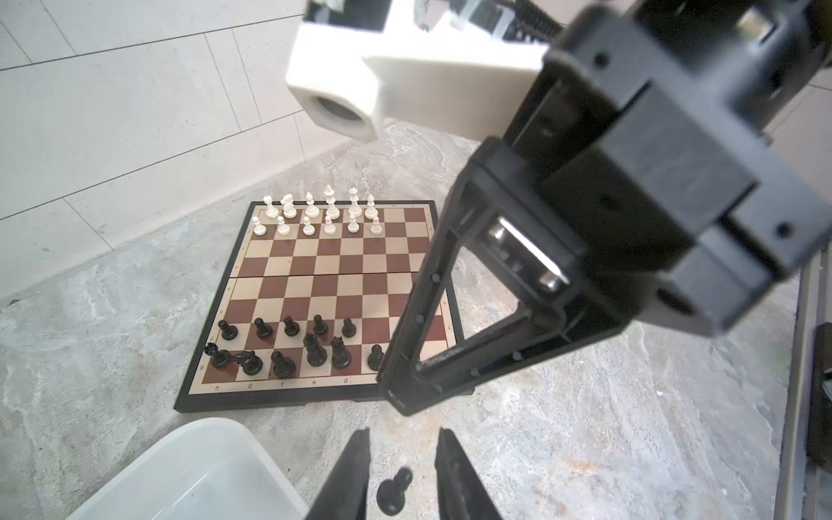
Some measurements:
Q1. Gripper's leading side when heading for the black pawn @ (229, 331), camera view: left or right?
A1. left

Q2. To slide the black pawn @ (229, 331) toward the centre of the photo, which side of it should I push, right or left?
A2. left

